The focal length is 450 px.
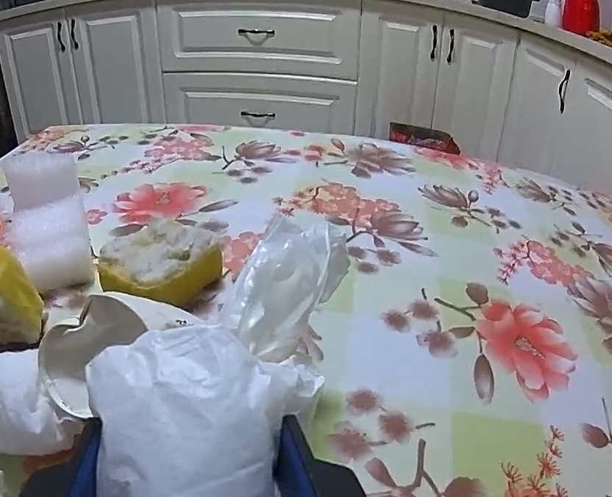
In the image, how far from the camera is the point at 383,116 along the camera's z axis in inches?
64.43

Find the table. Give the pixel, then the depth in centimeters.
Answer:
(524, 291), 30.0 centimeters

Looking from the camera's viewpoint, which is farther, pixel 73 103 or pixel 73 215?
pixel 73 103

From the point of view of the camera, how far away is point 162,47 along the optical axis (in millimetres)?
1534

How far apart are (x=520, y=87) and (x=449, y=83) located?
271 mm

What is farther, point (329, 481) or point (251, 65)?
point (251, 65)

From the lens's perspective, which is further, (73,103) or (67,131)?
(73,103)

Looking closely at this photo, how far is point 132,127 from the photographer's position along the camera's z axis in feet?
1.685

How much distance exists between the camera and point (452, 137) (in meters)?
1.590

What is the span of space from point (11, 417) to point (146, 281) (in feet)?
0.348

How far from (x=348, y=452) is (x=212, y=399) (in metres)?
0.108

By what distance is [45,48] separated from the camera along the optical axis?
4.969 ft

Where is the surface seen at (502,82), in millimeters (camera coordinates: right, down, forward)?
(760, -625, 1508)

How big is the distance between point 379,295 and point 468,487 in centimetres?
13.0

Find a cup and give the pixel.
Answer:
(106,335)

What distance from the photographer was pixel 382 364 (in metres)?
0.230

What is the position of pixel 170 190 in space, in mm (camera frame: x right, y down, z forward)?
(-113, -51, 373)

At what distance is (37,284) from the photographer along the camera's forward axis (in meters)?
0.242

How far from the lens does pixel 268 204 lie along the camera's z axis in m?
0.359
